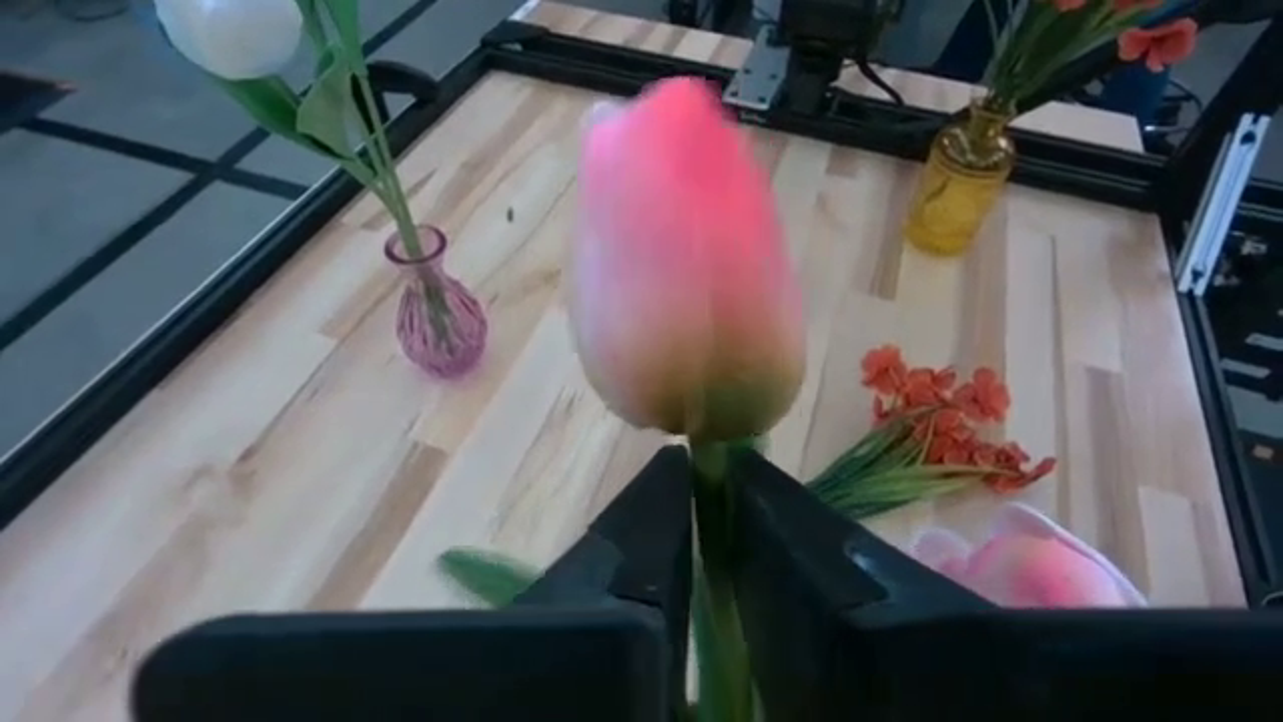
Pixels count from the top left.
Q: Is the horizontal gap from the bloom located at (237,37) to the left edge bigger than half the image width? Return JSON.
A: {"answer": "no"}
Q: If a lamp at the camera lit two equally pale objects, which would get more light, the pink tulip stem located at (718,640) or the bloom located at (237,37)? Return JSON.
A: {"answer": "the pink tulip stem"}
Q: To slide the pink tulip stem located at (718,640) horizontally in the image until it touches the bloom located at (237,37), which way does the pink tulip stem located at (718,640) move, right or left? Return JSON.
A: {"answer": "left"}
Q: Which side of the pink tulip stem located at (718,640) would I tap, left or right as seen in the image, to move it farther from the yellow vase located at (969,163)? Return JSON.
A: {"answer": "right"}
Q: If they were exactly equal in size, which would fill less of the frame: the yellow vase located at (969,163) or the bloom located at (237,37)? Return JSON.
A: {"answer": "the yellow vase"}
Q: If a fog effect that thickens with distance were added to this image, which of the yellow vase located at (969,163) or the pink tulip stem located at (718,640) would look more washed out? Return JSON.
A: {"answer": "the yellow vase"}
